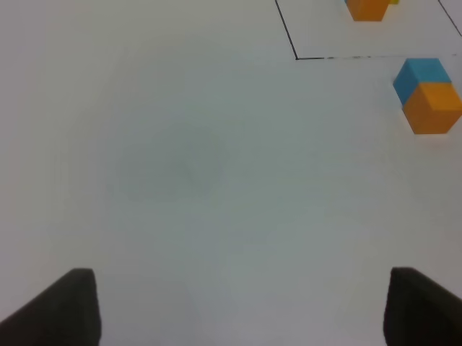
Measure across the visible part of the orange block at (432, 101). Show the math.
Real size ≈ 5.4 cm
Opposite edges: (432, 82), (432, 133)
Apparent size = 133 - 82 = 51 px
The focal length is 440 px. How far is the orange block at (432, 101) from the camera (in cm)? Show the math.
Depth = focal length · real size / apparent size = 440 · 5.4 / 51 = 46.6 cm
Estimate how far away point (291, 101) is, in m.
0.483
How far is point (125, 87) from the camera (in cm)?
46.6
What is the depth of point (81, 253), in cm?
35.7
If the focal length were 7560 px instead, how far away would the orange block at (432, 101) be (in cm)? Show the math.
Depth = focal length · real size / apparent size = 7560 · 5.4 / 51 = 800.5 cm
